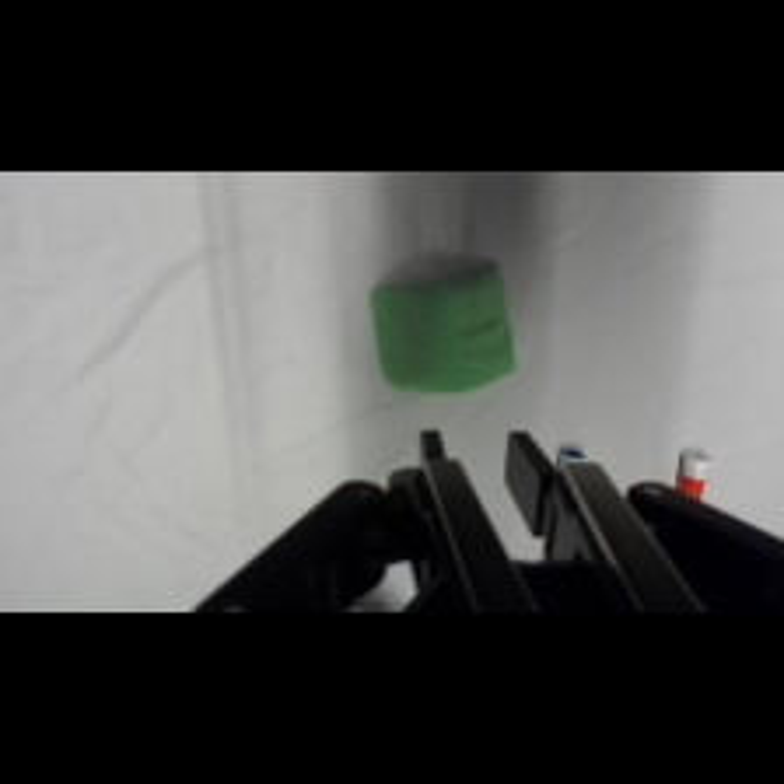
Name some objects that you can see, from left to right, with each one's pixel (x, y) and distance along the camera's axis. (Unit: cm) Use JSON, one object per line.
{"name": "green cloth cube", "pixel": [453, 337], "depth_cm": 30.0}
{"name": "red and white tube", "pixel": [694, 467], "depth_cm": 33.8}

